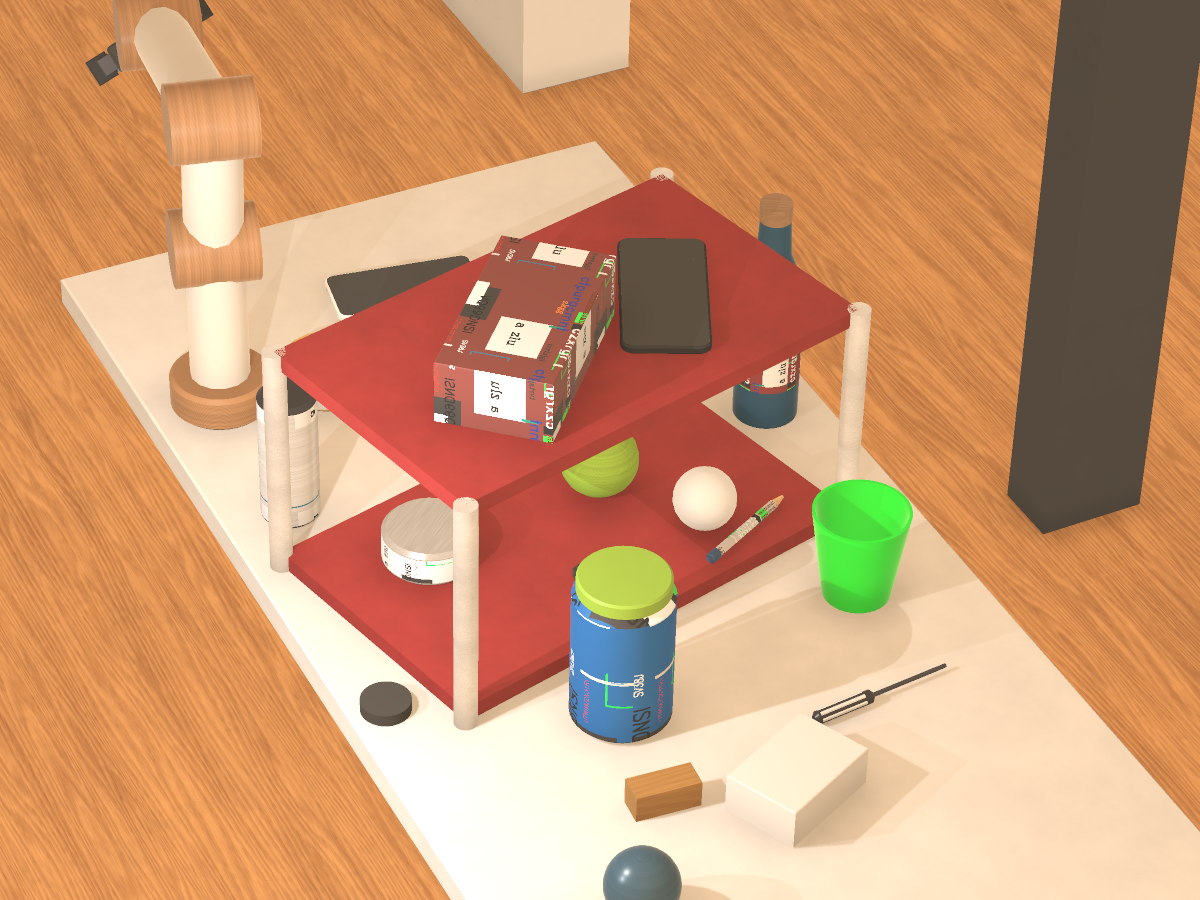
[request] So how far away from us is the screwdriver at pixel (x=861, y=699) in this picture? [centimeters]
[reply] 327
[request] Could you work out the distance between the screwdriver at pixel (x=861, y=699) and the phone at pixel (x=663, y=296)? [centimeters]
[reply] 38
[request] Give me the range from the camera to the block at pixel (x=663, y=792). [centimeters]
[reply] 316
